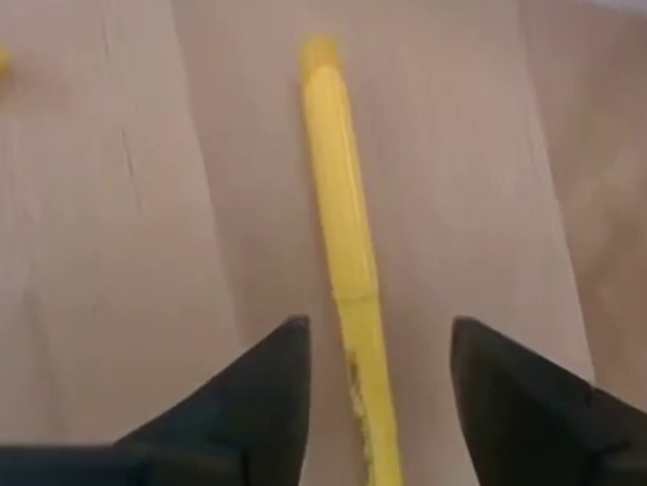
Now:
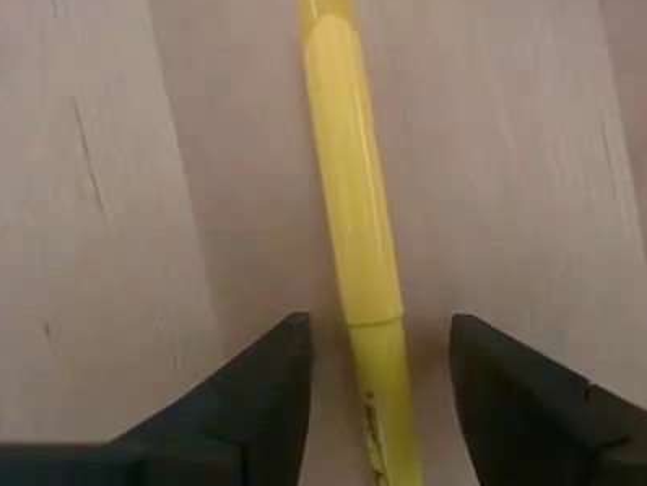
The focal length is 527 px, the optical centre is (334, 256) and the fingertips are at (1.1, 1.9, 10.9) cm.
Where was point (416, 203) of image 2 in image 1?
[390, 210]
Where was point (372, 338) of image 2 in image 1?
[356, 312]
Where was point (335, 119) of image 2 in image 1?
[327, 145]
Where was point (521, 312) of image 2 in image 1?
[474, 294]
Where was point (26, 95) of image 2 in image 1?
[84, 125]
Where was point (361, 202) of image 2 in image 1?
[347, 207]
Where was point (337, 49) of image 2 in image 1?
[329, 92]
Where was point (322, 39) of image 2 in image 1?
[318, 85]
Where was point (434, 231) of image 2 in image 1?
[405, 231]
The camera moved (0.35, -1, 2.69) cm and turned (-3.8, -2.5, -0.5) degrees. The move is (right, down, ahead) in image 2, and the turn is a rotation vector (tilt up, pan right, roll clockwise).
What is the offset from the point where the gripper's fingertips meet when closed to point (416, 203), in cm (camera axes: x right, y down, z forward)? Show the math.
In image 1: (390, 210)
Lens distortion: small
Without the rotation = (390, 210) rotated by (3.8, 2.5, 0.5) degrees = (414, 175)
Parallax in y = 175 - 203 = -28 px
Pixels from centre = 175 - 256 = -81 px
Depth = (focal length * move down - pixels from centre * move ahead) / parallax = (527 * (-1) - (-81) * 2.69) / (-28) = (-527 - (-217.89)) / (-28) = -309.11 / (-28) = 11.0 cm
Right of the camera = (x - centre x) * depth / focal length = (416 - 334) * 11.0 / 527 = 1.7 cm
Down from the camera = (y - centre y) * depth / focal length = (203 - 256) * 11.0 / 527 = -1.1 cm
Offset = (right, down, depth) - fingertips = (1.7, -1.1, 11.0) - (1.1, 1.9, 10.9) = (0.6, -3.0, 0.1) cm
Between the fingers? no
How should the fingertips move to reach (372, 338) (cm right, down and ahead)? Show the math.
In image 1: (356, 312)
Lens distortion: small
Without the rotation = (356, 312) rotated by (3.8, 2.5, 0.5) degrees = (379, 277)
Parallax in y = 277 - 338 = -61 px
Pixels from centre = 277 - 256 = 21 px
Depth = (focal length * move down - pixels from centre * move ahead) / parallax = (527 * (-1) - 21 * 2.69) / (-61) = (-527 - 56.49) / (-61) = -583.49 / (-61) = 9.6 cm
Right of the camera = (x - centre x) * depth / focal length = (372 - 334) * 9.6 / 527 = 0.7 cm
Down from the camera = (y - centre y) * depth / focal length = (338 - 256) * 9.6 / 527 = 1.5 cm
Offset = (right, down, depth) - fingertips = (0.7, 1.5, 9.6) - (1.1, 1.9, 10.9) = (-0.4, -0.4, -1.3) cm
Between the fingers? yes
